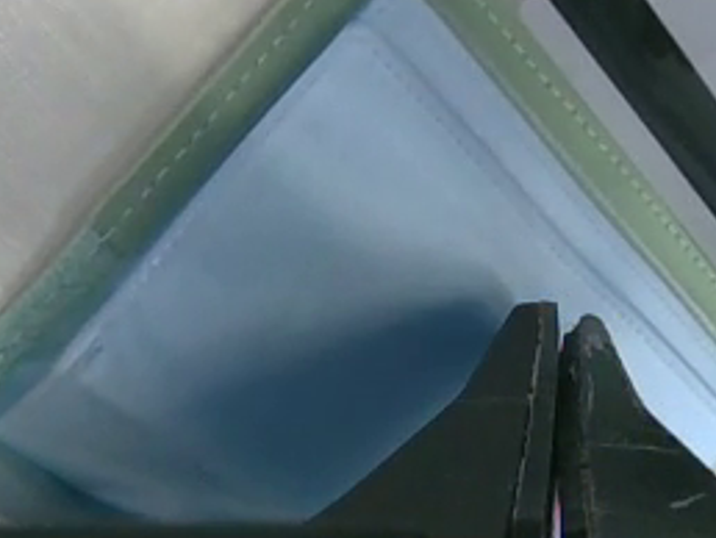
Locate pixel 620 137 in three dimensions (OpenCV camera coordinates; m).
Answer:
(0.039, -0.020, 0.158)

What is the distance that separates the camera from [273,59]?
136mm

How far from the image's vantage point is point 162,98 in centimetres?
13.4

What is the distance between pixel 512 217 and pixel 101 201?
0.05 metres

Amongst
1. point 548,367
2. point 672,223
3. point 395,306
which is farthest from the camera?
point 672,223

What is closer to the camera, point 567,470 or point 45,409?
point 567,470

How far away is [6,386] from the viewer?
12.5 centimetres

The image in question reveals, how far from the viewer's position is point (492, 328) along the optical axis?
14.9 centimetres

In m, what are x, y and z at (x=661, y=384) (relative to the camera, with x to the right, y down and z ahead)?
(0.047, 0.018, 0.165)

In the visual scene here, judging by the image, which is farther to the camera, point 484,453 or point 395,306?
point 395,306

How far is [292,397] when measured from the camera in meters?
0.14

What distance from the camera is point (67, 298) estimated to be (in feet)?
0.42

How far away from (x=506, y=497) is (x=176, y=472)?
0.184 ft

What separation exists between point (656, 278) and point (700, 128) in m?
0.03

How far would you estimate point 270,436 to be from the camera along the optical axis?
0.14m

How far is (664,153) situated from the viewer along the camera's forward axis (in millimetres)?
156

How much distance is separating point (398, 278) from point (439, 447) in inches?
1.80

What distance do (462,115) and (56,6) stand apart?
0.165 ft

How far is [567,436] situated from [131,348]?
0.05 m

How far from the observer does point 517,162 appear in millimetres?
147

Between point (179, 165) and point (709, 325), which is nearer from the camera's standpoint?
point (179, 165)

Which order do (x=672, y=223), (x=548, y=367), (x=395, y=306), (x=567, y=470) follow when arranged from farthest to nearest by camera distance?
1. (x=672, y=223)
2. (x=395, y=306)
3. (x=548, y=367)
4. (x=567, y=470)

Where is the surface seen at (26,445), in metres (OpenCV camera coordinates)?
(-0.035, 0.019, 0.125)
